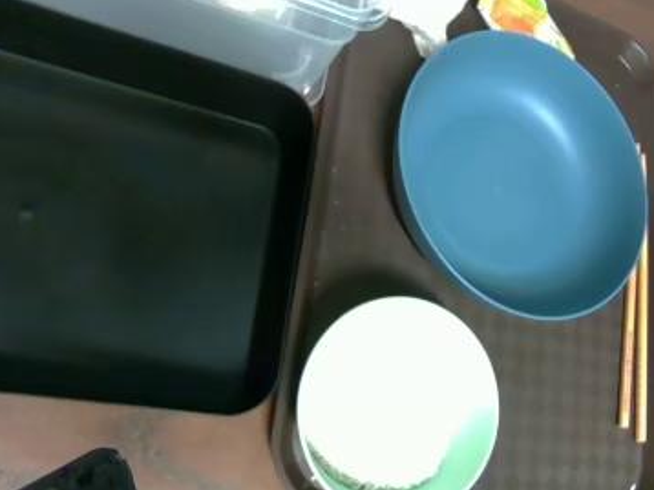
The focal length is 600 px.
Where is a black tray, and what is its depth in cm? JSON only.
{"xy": [63, 167], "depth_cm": 31.4}
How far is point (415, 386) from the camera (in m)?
0.362
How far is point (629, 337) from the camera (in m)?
0.458
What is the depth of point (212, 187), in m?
0.347
